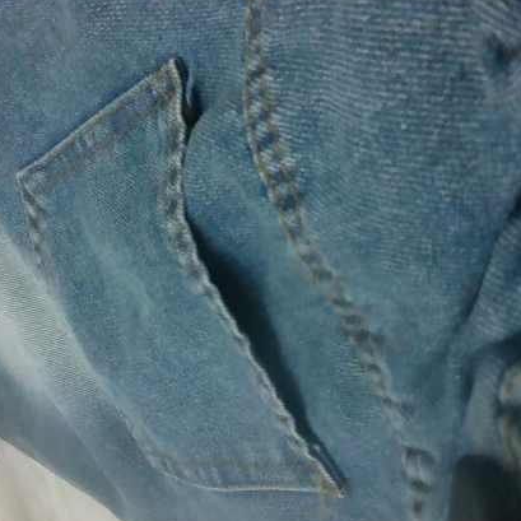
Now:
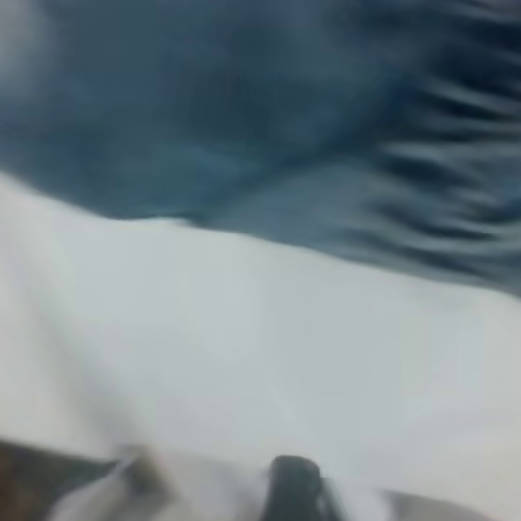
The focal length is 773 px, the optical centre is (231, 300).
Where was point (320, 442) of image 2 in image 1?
out of view
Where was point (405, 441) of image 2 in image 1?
out of view
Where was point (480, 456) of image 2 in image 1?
out of view
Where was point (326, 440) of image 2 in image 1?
out of view
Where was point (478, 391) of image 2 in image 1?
out of view
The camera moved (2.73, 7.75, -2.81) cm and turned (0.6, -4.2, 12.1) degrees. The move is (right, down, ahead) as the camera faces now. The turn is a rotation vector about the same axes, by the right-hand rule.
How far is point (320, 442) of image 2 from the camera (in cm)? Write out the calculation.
In image 1: out of view, so can't triangulate
Depth by eye ~ 34.6 cm
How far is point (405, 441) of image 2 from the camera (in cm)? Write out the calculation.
In image 1: out of view, so can't triangulate
Depth by eye ~ 29.7 cm
